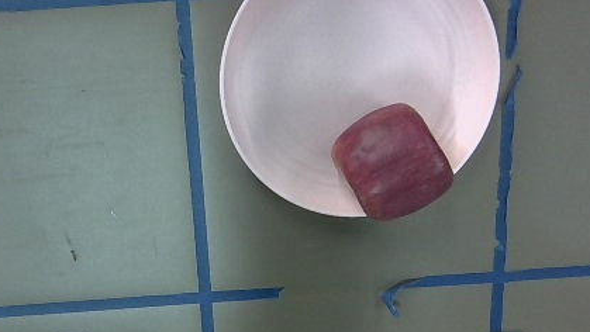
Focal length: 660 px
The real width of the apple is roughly 6.3 centimeters.
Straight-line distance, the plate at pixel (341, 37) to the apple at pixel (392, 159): 10.4 centimeters.
